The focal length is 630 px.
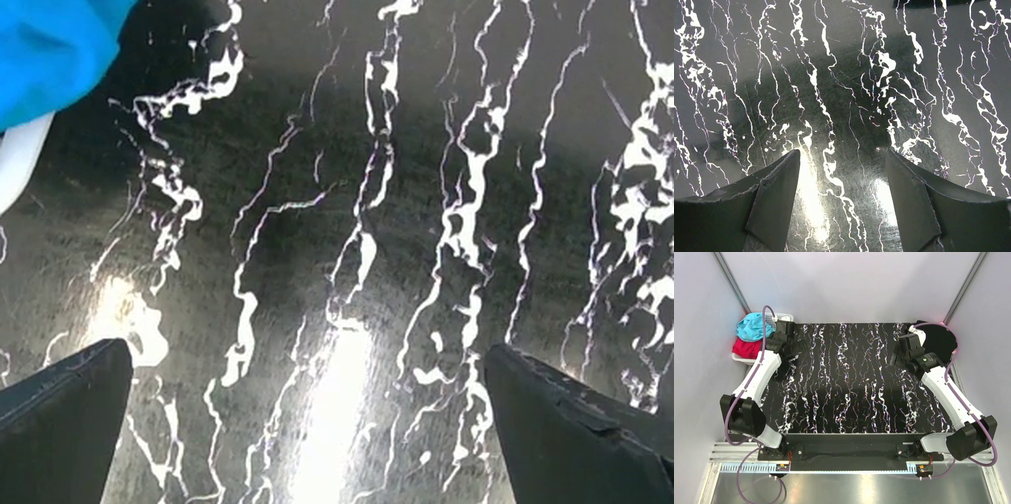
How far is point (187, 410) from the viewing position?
339 mm

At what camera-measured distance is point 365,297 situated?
13.87 inches

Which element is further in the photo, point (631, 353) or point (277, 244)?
point (631, 353)

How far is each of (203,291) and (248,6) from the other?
6.11 inches

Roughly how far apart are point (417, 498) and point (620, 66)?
27.7cm

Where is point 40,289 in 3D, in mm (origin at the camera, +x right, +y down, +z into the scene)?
(-157, 20, 327)

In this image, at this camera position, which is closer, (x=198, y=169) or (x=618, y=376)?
(x=198, y=169)

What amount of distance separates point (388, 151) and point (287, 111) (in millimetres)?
60

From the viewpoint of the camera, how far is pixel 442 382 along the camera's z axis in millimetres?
360

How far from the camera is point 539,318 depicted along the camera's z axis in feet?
1.205

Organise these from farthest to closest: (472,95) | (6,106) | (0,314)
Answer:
(472,95) > (0,314) > (6,106)

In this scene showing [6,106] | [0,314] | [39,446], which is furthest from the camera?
[0,314]

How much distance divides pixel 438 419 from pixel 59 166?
0.826 ft

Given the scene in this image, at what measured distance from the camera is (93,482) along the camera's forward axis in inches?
4.94

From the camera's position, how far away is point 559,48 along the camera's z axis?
0.367 m

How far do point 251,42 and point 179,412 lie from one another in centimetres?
20.5

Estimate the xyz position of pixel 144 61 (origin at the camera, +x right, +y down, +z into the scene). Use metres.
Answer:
(-0.103, -0.101, 0.333)

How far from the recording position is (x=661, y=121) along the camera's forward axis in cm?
37.7

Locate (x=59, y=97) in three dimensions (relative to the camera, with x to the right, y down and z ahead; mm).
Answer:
(-97, -54, 216)

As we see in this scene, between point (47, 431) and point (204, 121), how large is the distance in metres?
0.256

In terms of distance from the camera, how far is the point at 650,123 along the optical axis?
376mm

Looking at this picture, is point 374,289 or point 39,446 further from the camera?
point 374,289

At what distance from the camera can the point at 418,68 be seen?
355 millimetres
